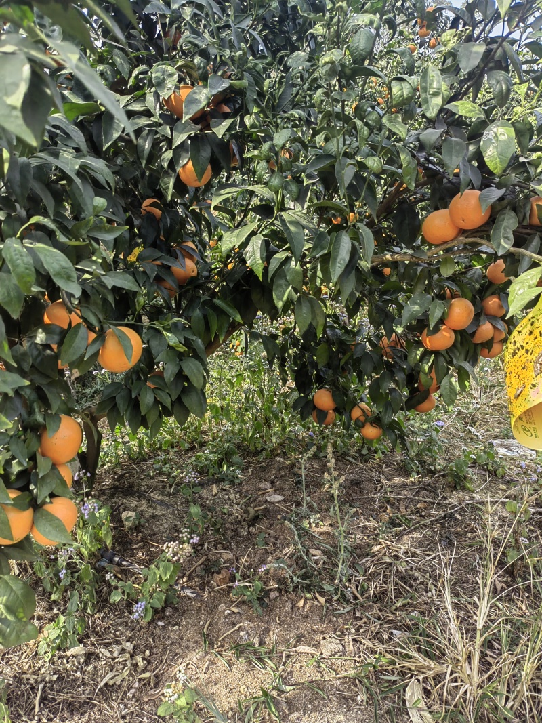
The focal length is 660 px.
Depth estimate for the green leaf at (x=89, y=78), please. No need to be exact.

509 millimeters

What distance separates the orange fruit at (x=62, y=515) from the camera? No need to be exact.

995 millimeters

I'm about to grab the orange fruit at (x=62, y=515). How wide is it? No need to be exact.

82 millimeters

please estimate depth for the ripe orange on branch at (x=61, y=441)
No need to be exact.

1002 millimeters

